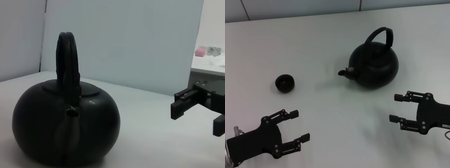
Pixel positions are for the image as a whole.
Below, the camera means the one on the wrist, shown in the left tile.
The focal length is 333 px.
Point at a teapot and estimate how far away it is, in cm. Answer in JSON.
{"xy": [66, 124], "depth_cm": 35.0}
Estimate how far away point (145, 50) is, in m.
0.834
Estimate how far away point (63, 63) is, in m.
0.407
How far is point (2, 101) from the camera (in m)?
0.619
